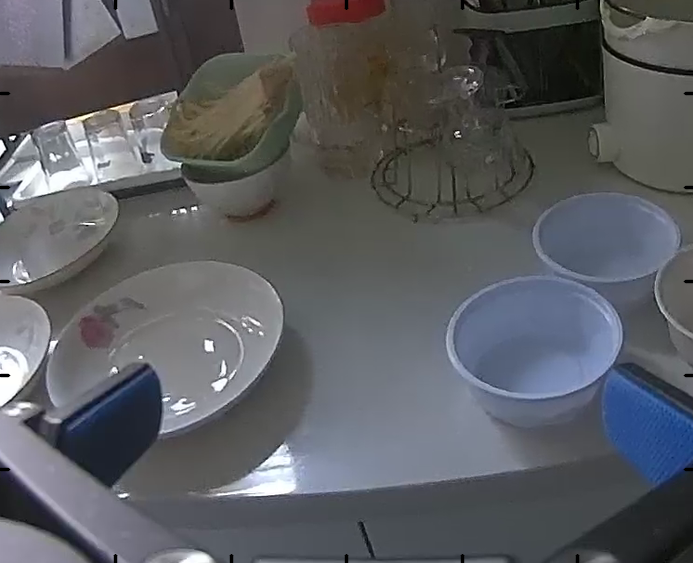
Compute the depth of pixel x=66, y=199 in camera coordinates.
0.769 metres
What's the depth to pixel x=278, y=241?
0.663 metres
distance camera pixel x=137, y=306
0.592 metres
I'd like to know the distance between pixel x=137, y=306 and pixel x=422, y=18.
0.436 metres
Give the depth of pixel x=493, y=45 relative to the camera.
0.717 metres
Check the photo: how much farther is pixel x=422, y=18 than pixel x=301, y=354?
0.186 metres
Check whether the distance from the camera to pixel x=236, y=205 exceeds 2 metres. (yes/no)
no
